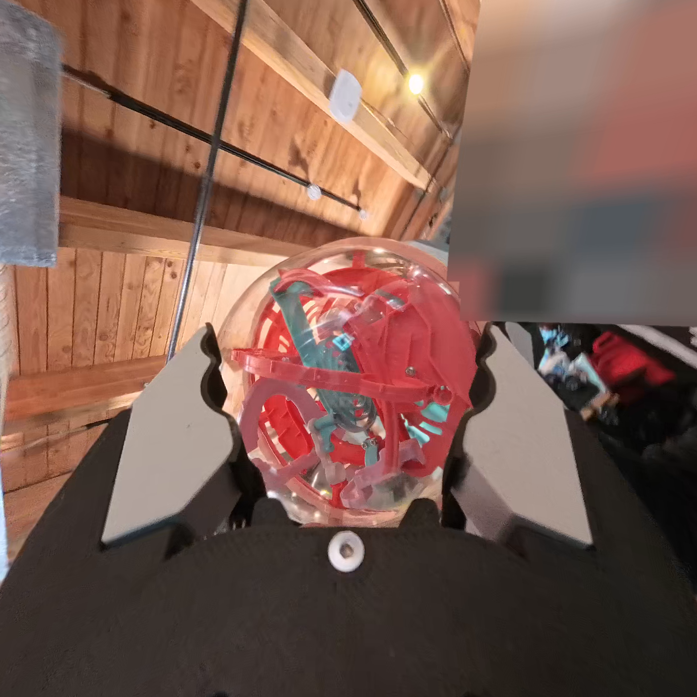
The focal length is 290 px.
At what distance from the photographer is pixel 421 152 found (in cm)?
367.5

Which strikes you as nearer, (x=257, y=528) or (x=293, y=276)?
(x=257, y=528)

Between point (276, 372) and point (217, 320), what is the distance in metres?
3.08

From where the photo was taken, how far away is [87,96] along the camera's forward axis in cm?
144.8

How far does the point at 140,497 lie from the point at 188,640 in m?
0.03

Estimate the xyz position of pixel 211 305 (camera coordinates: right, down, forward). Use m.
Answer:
(-1.295, -0.402, 2.757)

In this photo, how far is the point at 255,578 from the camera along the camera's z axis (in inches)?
1.81

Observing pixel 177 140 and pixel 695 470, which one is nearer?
pixel 695 470

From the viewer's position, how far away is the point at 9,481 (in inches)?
94.21

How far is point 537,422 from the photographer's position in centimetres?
7.8

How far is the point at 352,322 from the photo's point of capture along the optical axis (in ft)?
0.43

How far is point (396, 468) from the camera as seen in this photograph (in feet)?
0.42

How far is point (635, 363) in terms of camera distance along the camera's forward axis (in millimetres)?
1513

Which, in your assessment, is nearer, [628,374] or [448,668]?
[448,668]

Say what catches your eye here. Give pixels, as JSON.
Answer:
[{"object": "clear maze ball", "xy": [345, 381]}]

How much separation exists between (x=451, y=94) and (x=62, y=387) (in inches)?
186.11

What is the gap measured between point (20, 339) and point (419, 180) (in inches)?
147.26

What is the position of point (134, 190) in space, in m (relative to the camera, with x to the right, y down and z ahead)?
(-1.330, -0.978, 1.814)
